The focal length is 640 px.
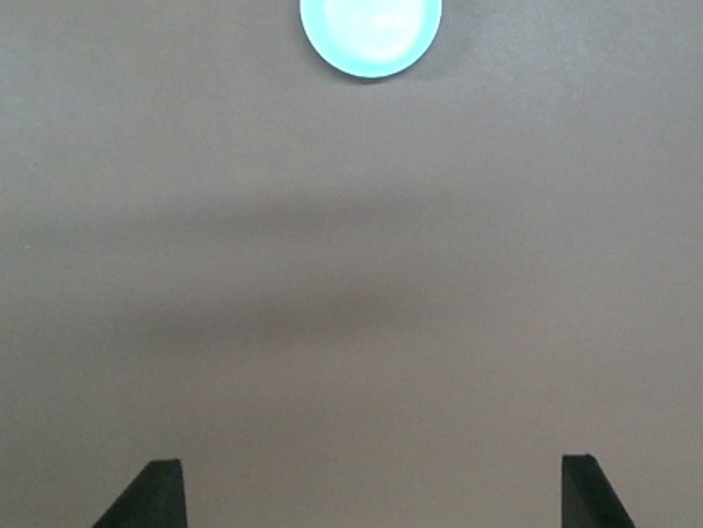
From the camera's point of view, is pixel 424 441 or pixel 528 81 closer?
pixel 528 81

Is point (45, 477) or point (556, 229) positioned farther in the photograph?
point (45, 477)

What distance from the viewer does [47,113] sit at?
62.8 centimetres

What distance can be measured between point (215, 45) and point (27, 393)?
0.406 m

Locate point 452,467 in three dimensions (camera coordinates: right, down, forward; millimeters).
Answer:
(106, 212, 671)

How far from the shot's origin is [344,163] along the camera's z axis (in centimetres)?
60.8

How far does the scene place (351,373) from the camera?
65.7cm

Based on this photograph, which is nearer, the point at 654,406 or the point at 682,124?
the point at 682,124

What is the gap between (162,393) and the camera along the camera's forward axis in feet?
2.239

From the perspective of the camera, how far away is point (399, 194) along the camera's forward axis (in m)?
0.610

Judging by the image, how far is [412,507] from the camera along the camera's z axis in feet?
2.250

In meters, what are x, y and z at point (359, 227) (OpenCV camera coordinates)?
(0.009, -0.036, 0.621)

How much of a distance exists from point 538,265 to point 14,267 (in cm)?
51.8

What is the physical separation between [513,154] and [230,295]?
12.13 inches

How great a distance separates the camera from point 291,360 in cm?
66.0

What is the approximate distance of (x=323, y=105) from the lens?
0.598 m

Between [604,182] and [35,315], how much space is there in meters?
0.577

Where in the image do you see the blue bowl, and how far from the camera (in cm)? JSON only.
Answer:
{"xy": [369, 5], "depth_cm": 56.7}
